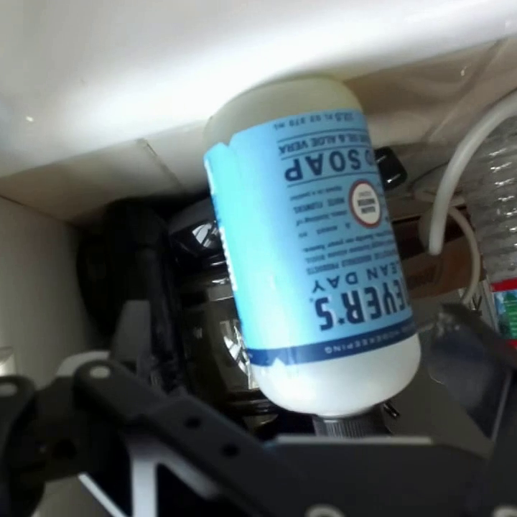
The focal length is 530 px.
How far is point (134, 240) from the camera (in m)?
0.320
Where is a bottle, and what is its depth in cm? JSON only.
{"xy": [309, 237], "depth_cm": 18.5}
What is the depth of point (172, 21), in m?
0.154
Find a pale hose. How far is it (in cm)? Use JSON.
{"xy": [485, 130], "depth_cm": 28.3}
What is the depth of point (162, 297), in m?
0.315
